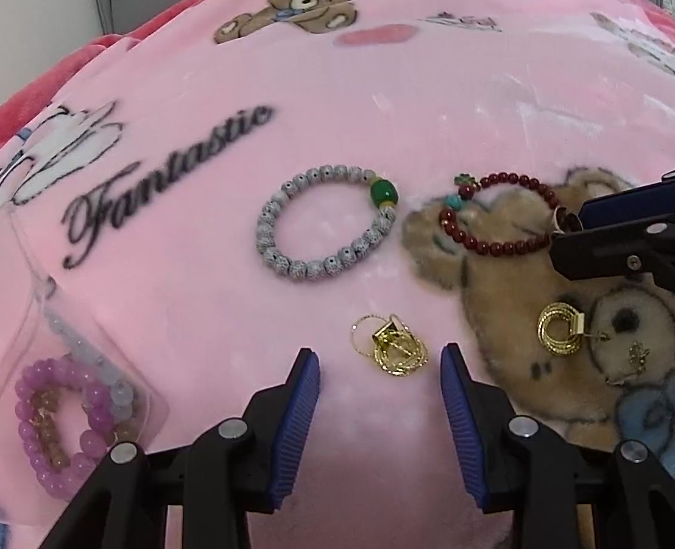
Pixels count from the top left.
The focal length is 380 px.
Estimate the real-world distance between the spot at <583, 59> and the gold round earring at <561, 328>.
~27.9 cm
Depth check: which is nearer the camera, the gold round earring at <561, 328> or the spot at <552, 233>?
the gold round earring at <561, 328>
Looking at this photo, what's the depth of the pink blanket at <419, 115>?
~20.6 cm
